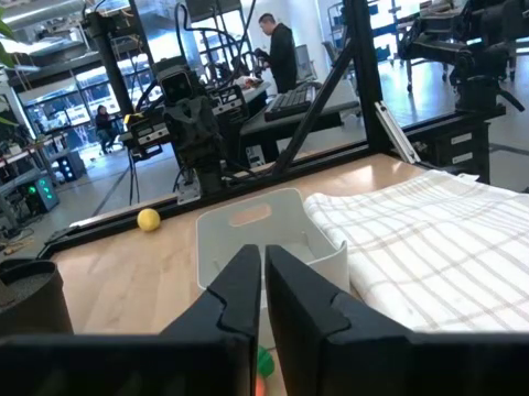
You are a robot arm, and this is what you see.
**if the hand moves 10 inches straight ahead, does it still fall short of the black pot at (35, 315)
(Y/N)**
N

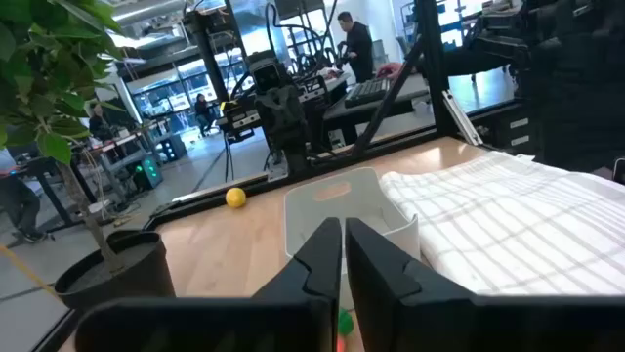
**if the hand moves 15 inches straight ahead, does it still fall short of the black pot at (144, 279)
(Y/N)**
N

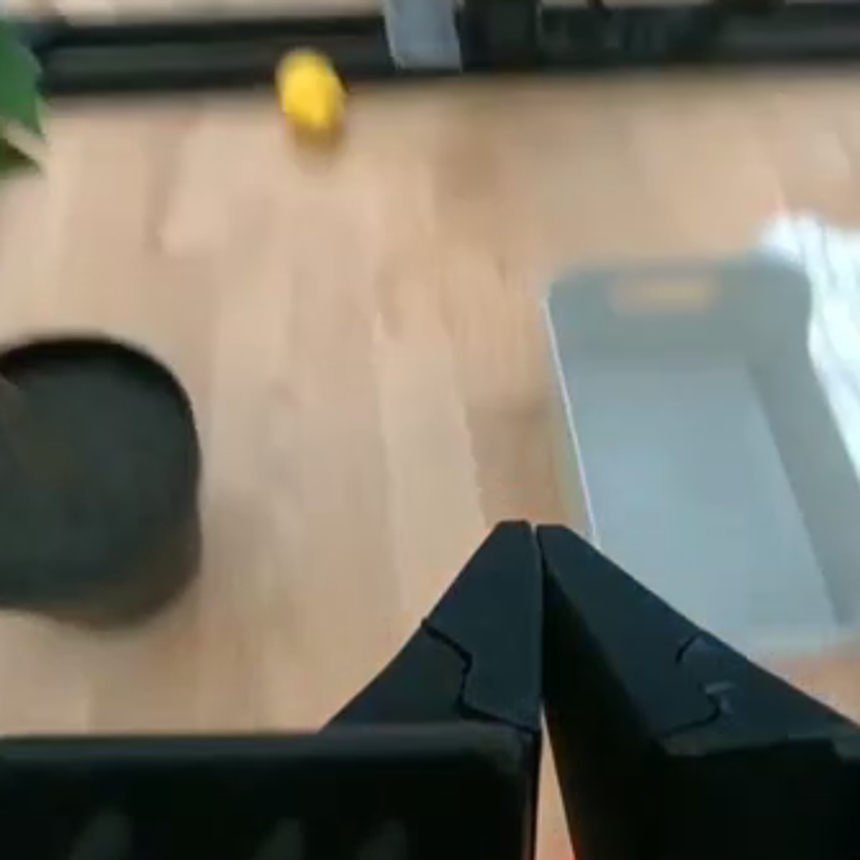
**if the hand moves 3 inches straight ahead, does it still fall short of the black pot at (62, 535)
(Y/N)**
Y

